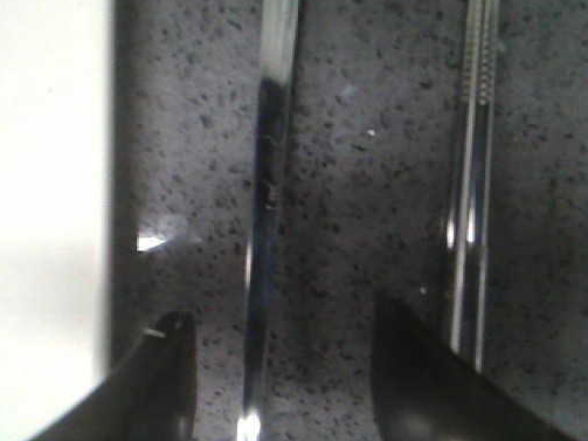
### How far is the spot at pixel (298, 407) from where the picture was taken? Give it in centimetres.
~16 cm.

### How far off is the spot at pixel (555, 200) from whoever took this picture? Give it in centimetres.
~15 cm.

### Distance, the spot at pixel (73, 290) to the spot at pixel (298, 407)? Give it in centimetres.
~7 cm.

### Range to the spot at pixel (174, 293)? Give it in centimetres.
~15 cm.

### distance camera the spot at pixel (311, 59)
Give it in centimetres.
~14 cm.

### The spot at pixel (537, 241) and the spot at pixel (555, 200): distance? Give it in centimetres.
~1 cm.

